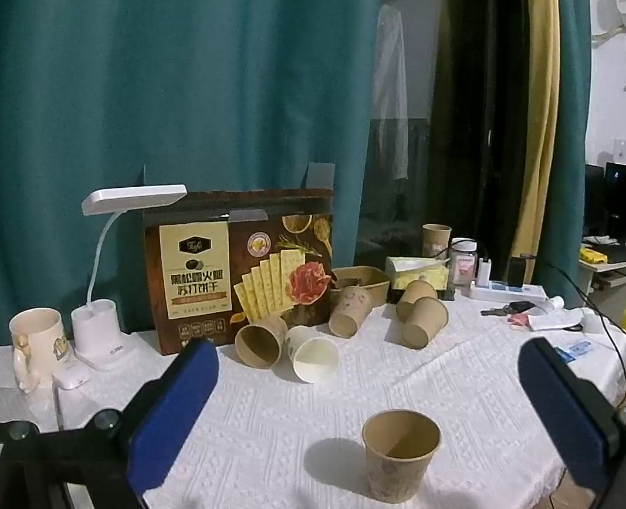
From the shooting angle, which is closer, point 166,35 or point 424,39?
point 166,35

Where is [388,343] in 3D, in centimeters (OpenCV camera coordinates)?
(13.3, 16.1, 62.4)

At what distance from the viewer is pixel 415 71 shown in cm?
142.5

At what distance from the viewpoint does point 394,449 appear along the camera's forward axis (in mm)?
338

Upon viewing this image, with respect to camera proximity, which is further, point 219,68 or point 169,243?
point 219,68

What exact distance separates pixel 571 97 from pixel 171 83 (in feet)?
4.167

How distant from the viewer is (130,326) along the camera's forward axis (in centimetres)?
64.7

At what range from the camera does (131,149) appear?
1.775 ft

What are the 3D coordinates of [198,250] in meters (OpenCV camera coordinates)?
(-0.180, -0.004, 0.545)

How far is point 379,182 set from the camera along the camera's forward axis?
1.588 meters

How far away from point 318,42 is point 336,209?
0.349 meters

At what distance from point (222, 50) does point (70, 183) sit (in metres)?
0.349

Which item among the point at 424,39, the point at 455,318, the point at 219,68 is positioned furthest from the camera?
the point at 424,39

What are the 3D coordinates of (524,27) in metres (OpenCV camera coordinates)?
(0.791, -0.887, 1.012)

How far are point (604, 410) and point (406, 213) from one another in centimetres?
154.6

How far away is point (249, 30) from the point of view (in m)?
0.583

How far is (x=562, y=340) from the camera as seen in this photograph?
0.566 m

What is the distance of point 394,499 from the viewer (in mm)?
295

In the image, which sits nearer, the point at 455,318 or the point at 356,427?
the point at 356,427

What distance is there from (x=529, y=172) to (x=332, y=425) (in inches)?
42.99

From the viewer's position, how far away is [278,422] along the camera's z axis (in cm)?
42.7

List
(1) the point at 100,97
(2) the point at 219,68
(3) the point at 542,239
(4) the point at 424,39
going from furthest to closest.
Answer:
(4) the point at 424,39, (3) the point at 542,239, (2) the point at 219,68, (1) the point at 100,97

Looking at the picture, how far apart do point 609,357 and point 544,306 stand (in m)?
0.208
